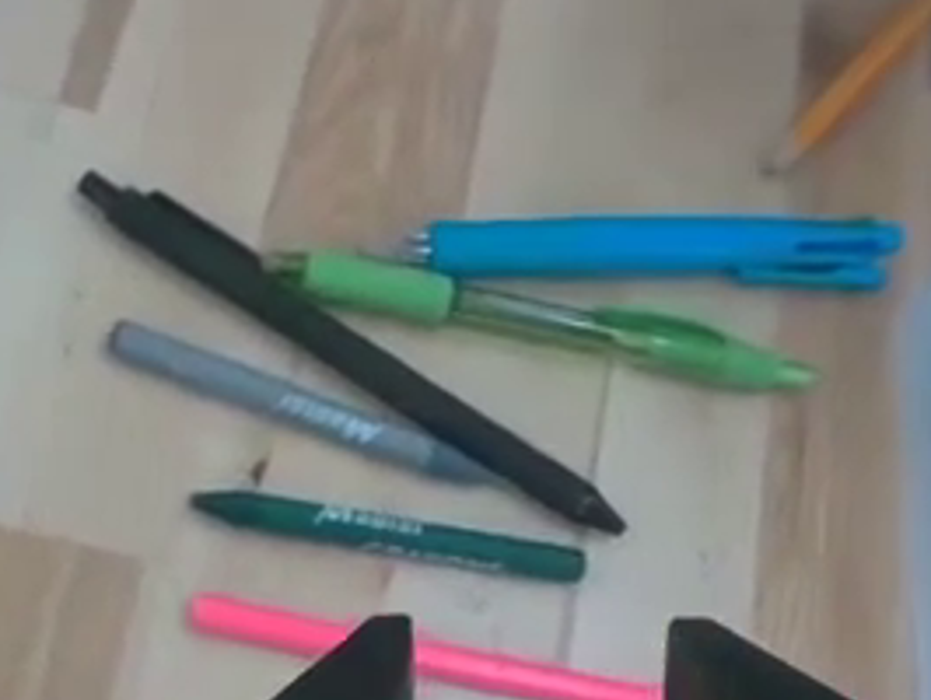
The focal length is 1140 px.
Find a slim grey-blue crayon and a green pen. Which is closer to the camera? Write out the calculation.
Slim grey-blue crayon: at (215, 376), depth ≈ 25.0 cm
Green pen: at (666, 341), depth ≈ 27.8 cm
Comparison: 25.0 < 27.8
Closer: slim grey-blue crayon
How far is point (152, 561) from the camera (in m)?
0.24
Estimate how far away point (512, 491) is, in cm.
26.5
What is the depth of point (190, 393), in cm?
25.2
